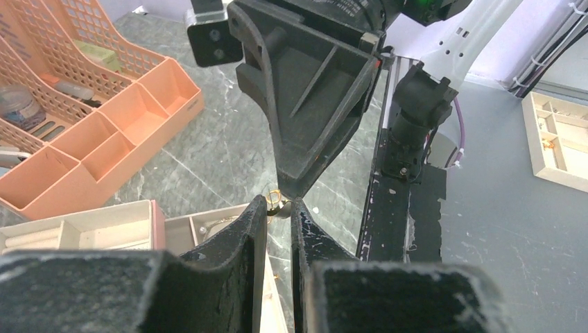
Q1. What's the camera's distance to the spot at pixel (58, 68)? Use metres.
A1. 0.567 m

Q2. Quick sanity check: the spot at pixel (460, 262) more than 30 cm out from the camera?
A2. yes

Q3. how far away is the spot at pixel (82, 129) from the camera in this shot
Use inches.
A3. 17.1 in

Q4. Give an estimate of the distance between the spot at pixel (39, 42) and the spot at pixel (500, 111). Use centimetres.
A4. 93.0 cm

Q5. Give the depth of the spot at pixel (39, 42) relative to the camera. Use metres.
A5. 0.545 m

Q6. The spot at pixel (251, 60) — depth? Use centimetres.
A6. 22.2 cm

